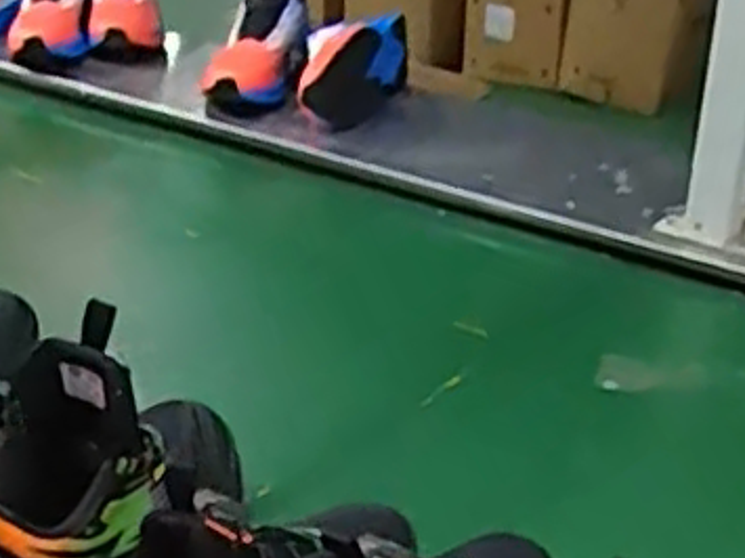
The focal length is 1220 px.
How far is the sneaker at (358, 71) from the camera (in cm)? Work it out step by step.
Edge pixels: (342, 20), (342, 130)
Real size across the view ≈ 12.4 cm
Apparent size = 130 - 20 = 110 px
Depth = focal length × real size / apparent size = 1220 × 12.4 / 110 = 137.5 cm
